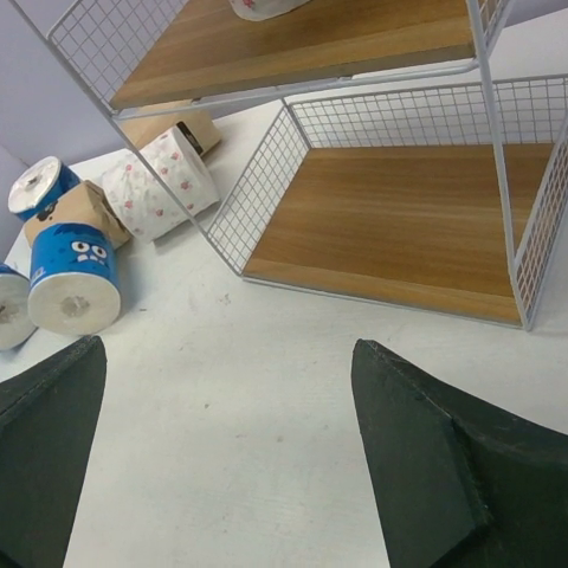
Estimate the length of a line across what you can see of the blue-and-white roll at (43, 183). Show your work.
Real span ≈ 10.9 cm
Edges: (10, 209), (65, 167)
Span in pixels = √((65 − 10)² + (209 − 167)²) = 69 px
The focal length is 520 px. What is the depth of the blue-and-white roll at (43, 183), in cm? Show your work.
Depth = focal length × real span / span in pixels = 520 × 10.9 / 69 = 82.1 cm
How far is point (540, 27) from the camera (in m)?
0.573
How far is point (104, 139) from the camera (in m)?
0.928
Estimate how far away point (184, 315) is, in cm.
61.1
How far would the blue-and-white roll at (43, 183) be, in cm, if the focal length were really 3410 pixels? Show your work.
Depth = focal length × real span / span in pixels = 3410 × 10.9 / 69 = 538.7 cm
